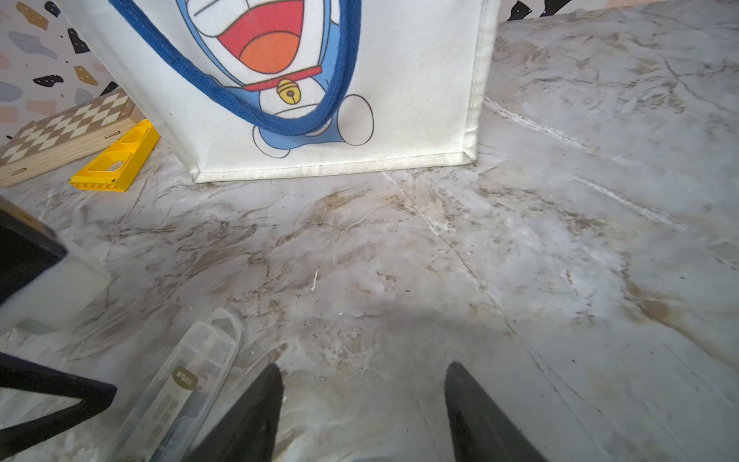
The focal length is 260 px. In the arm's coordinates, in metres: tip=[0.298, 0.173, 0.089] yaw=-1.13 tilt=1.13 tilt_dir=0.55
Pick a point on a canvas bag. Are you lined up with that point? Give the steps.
Canvas bag: pixel (420, 79)
Spot straight below the gripper: (392, 401)
Gap right in the picture ~ 0.043 m
Gap up in the picture ~ 0.184 m
Picture right, in the arm's axes = (cos(yaw), sin(yaw)) = (cos(-1.13), sin(-1.13)) = (0.427, -0.904)
Picture up, in the arm's axes = (-sin(yaw), cos(yaw)) = (0.904, 0.427)
Move = gap right * picture right + gap up * picture up = 0.043 * (0.427, -0.904) + 0.184 * (0.904, 0.427) = (0.185, 0.040) m
Target = tip + move = (0.298, 0.173) + (0.185, 0.040) = (0.483, 0.213) m
Length of the move = sqrt(0.185**2 + 0.040**2) = 0.189 m
Lined up (within 0.02 m)? 0.189 >= 0.02, so no
